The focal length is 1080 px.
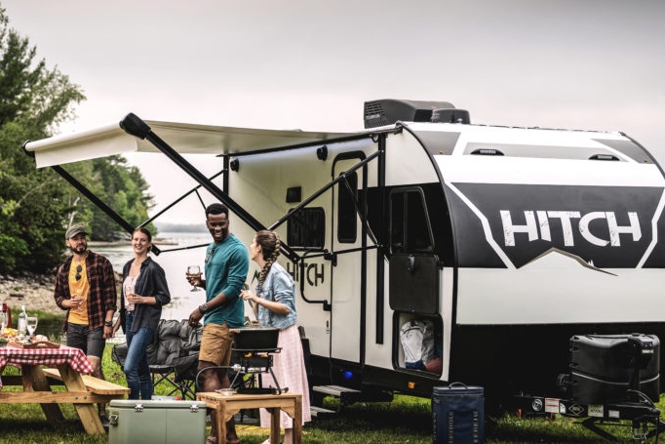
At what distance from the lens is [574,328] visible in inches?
338

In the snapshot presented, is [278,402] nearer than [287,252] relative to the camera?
Yes

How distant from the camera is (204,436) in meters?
7.14

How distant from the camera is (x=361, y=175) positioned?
30.7 feet

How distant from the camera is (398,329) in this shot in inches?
346

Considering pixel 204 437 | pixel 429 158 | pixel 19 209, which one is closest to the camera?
pixel 204 437

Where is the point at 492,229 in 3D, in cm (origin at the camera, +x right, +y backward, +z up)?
(122, -826, -6)

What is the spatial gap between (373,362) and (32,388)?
278 centimetres

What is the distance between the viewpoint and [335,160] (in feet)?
31.8

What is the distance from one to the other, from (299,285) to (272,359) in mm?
2599

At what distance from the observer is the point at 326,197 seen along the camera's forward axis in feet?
32.2

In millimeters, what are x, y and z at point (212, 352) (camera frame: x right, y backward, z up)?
(-880, -7869, -956)

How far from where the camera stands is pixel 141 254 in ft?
29.4

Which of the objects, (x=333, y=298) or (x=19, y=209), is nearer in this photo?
(x=333, y=298)

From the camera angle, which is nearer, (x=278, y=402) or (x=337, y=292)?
(x=278, y=402)

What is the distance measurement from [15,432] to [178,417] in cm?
181

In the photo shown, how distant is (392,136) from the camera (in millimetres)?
8962

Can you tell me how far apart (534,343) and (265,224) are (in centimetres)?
352

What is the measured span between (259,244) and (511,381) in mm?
2246

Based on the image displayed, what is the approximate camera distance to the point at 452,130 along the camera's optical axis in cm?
886

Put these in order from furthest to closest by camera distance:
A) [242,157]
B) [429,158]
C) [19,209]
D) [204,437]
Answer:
1. [19,209]
2. [242,157]
3. [429,158]
4. [204,437]

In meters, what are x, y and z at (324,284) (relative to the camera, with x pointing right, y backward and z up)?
(-0.08, -9.78, -0.57)

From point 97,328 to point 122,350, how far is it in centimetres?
133
